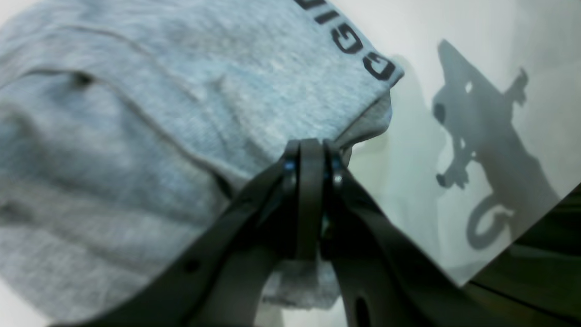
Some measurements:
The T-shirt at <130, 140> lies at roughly 0.178 meters from the camera.
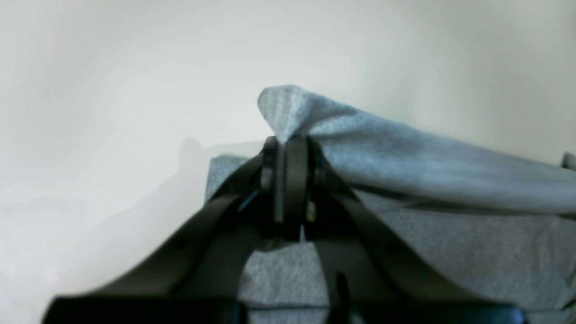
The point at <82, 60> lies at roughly 0.180 meters from the camera.
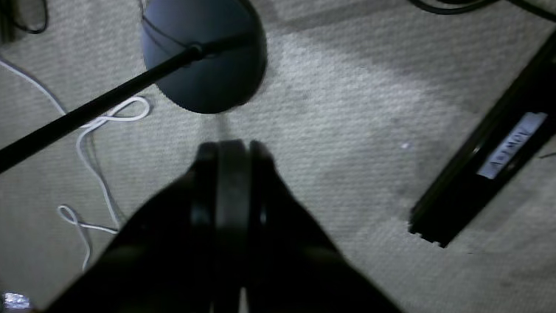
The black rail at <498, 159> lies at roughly 0.198 meters from the camera.
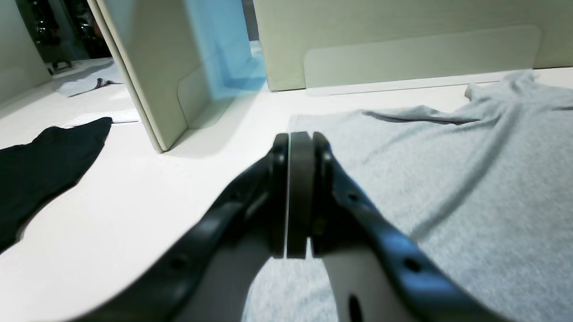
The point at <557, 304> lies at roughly 0.244 meters from the camera.
